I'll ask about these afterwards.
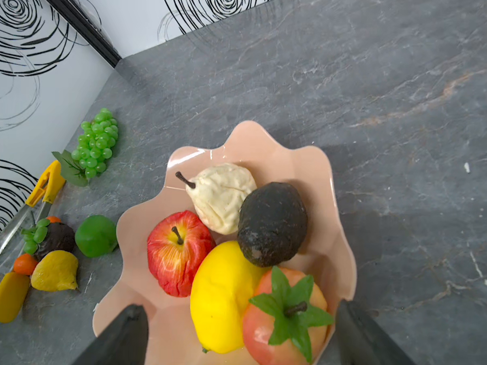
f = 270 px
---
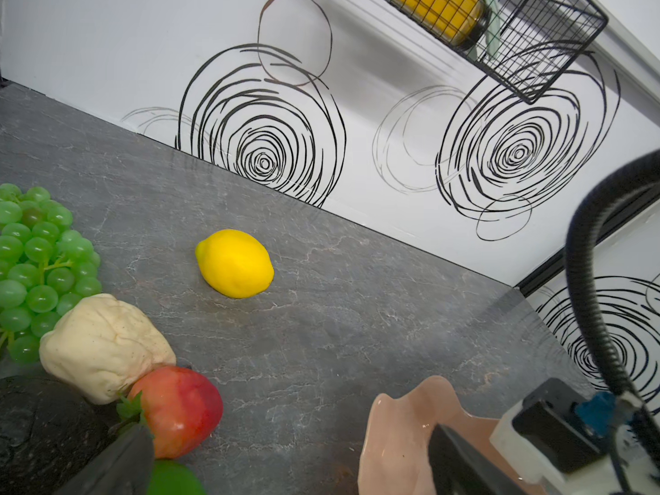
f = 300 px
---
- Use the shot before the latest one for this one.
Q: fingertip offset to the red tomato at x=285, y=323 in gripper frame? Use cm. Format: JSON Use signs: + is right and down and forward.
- {"right_cm": 2.7, "down_cm": 6.1, "forward_cm": 3.8}
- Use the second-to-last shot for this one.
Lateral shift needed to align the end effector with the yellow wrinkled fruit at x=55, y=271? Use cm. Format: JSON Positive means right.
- {"right_cm": -25.2}
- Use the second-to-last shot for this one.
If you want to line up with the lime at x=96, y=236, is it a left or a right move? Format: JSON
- {"answer": "left"}
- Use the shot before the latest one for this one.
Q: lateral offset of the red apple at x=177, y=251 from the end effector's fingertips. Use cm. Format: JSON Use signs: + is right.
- {"right_cm": -5.3}
